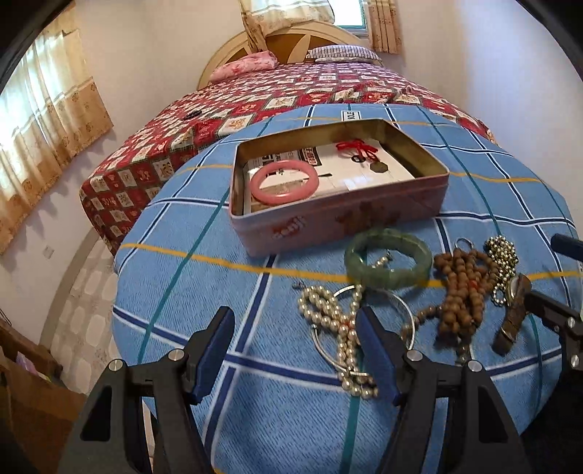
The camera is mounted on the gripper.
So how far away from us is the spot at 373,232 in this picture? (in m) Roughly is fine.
approx. 0.18 m
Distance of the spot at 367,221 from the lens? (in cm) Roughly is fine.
approx. 18 cm
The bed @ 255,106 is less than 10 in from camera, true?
no
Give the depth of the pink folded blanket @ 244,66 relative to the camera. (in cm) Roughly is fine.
approx. 141 cm
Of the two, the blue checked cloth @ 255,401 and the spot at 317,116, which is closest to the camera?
the blue checked cloth @ 255,401
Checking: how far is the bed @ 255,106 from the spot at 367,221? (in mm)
approx. 540 mm
